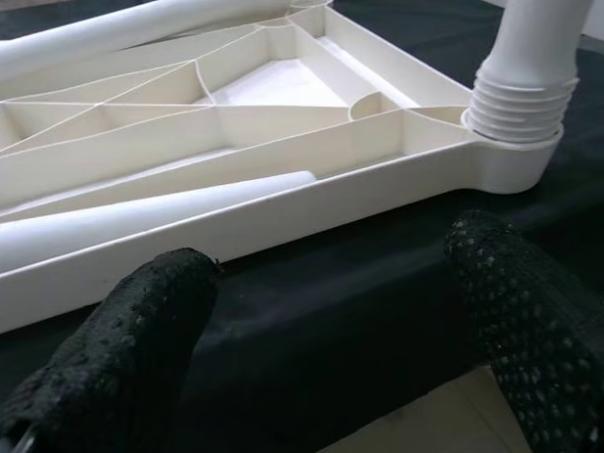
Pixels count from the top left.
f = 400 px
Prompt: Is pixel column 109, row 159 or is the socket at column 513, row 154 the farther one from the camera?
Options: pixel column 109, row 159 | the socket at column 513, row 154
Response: pixel column 109, row 159

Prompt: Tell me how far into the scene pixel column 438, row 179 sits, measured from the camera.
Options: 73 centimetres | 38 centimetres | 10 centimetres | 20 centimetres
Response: 20 centimetres

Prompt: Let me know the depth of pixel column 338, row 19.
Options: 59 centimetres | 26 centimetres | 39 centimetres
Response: 39 centimetres

